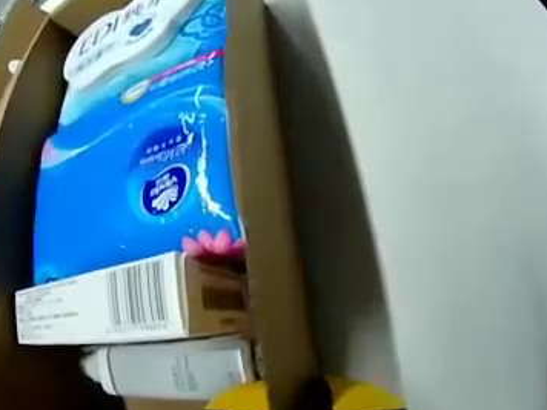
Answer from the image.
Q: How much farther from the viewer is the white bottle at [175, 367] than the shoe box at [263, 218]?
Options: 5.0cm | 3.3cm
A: 3.3cm
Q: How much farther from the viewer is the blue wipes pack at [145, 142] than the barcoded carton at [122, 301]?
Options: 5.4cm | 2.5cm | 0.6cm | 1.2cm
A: 2.5cm
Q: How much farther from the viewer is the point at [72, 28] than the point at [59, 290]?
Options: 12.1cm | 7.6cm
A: 7.6cm
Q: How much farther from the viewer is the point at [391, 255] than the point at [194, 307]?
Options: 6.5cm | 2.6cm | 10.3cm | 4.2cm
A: 4.2cm
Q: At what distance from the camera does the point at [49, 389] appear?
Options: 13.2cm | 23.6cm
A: 13.2cm
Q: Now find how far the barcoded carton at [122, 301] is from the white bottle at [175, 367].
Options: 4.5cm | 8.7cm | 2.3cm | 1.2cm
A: 4.5cm
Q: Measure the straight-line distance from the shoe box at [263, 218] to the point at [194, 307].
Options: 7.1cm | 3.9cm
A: 3.9cm
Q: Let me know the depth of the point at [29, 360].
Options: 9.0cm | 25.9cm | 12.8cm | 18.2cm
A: 12.8cm
